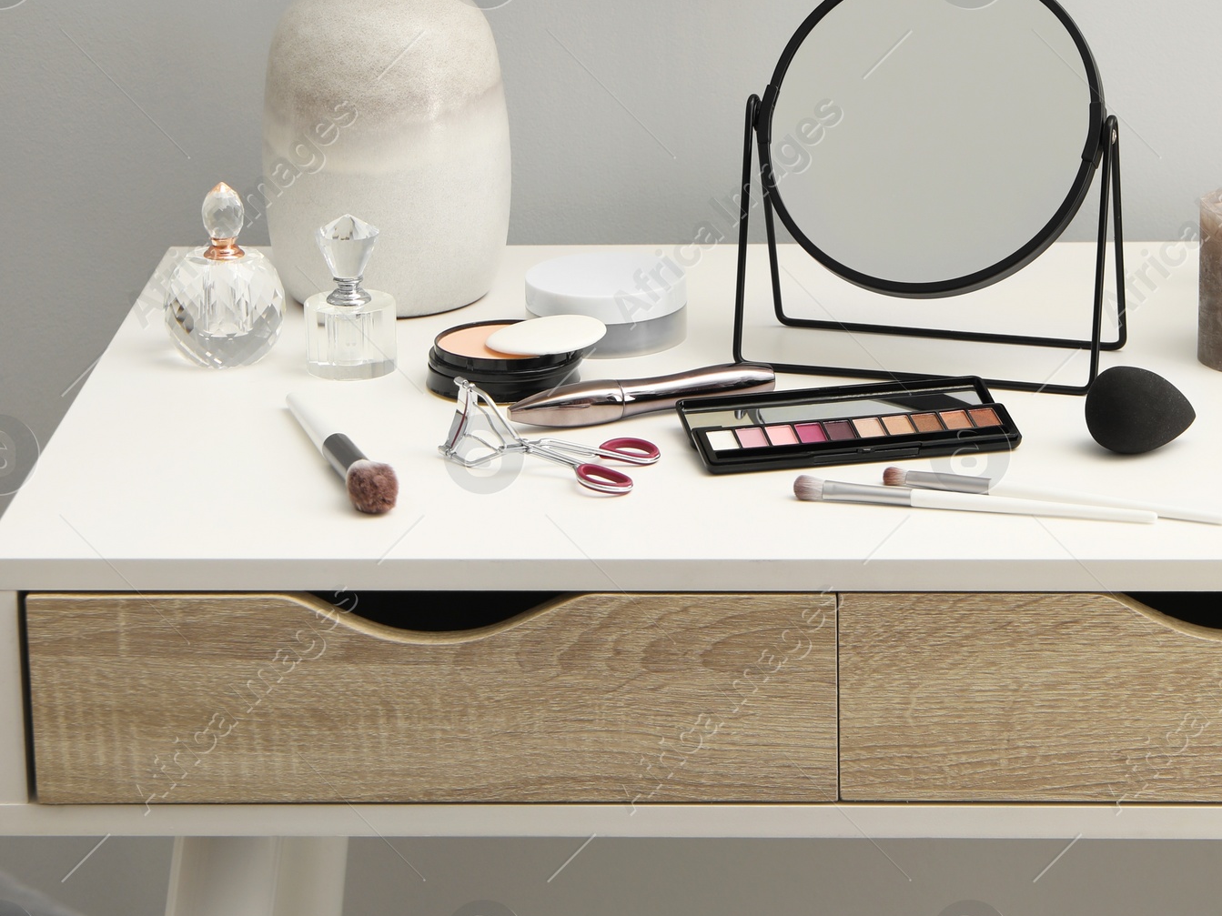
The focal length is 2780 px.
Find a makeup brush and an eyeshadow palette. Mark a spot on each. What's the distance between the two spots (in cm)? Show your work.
Makeup brush: pixel (962, 499), depth ≈ 119.8 cm
Eyeshadow palette: pixel (844, 426), depth ≈ 126.6 cm
Difference across the image ≈ 5.4 cm
Depth difference = 126.6 - 119.8 = 6.8 cm
Straight-line distance = √(difference across the image² + depth difference²) = √(5.4² + 6.8²) = 8.7 cm
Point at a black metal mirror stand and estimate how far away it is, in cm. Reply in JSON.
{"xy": [939, 334], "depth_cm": 137.0}
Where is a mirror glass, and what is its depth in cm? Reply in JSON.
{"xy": [933, 126], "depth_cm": 137.7}
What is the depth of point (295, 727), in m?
1.170
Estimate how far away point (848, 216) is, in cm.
138.4
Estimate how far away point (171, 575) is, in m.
1.160
